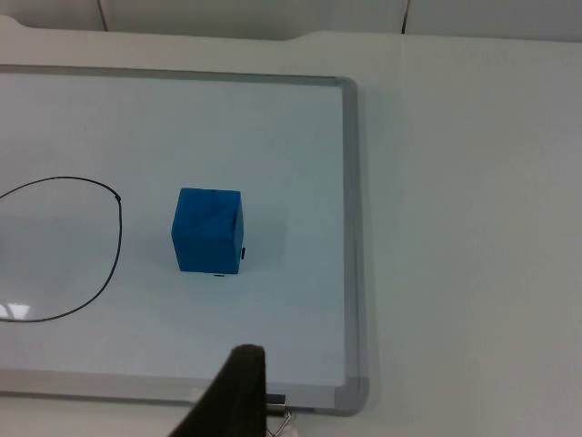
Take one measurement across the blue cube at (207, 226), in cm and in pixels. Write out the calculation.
Actual span ~ 6.9 cm
Edges: (207, 189), (207, 273)
Span in the image = 273 - 189 = 84 px
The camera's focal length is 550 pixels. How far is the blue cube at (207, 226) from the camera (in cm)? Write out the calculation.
Depth = focal length * actual span / span in the image = 550 * 6.9 / 84 = 45.2 cm
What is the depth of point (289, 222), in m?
0.499
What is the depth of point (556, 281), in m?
0.464
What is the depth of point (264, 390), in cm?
10.5
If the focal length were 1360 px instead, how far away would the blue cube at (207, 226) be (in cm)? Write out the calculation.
Depth = focal length * actual span / span in the image = 1360 * 6.9 / 84 = 111.7 cm
